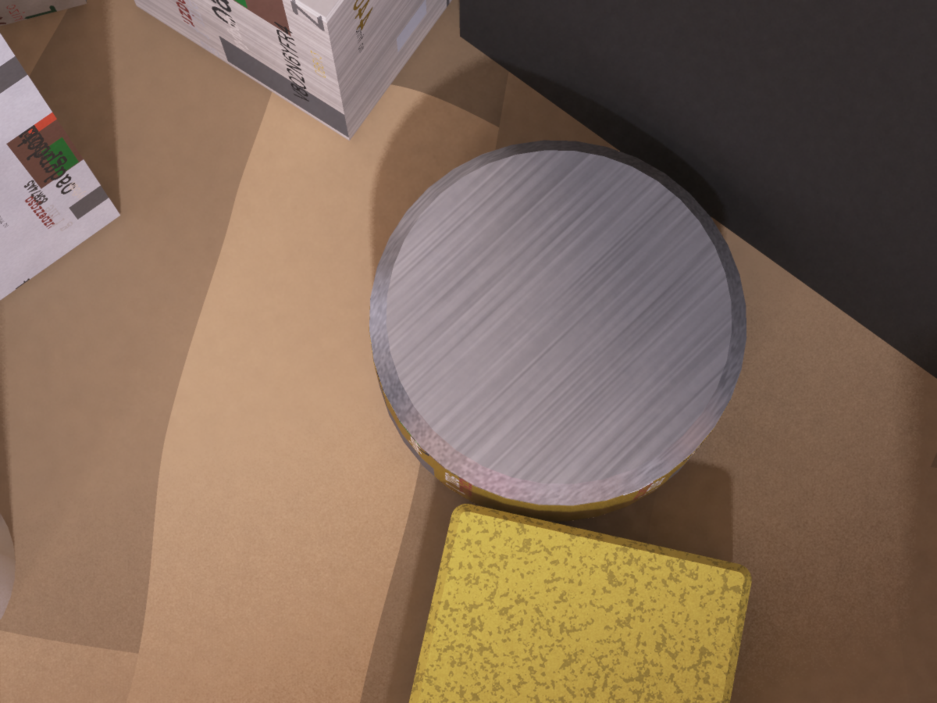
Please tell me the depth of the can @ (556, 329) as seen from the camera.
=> ~348 mm
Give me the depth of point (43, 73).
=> ~400 mm
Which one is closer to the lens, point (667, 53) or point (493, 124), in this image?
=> point (667, 53)
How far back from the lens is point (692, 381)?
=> ~346 mm
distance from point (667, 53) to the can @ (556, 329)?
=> ~64 mm
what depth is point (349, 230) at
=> ~391 mm
